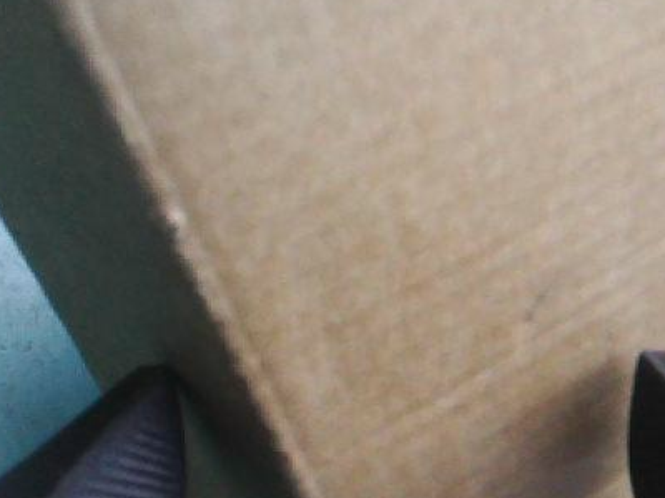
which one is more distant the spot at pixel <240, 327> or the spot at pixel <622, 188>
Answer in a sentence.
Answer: The spot at pixel <622, 188> is farther.
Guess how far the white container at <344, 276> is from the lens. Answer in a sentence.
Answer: I can't see the white container here.
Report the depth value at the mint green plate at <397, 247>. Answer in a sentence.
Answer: I can't tell, because I don't see any mint green plate.
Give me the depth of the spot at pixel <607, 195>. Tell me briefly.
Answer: Somewhere near 0.114 m.
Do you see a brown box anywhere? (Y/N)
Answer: Y
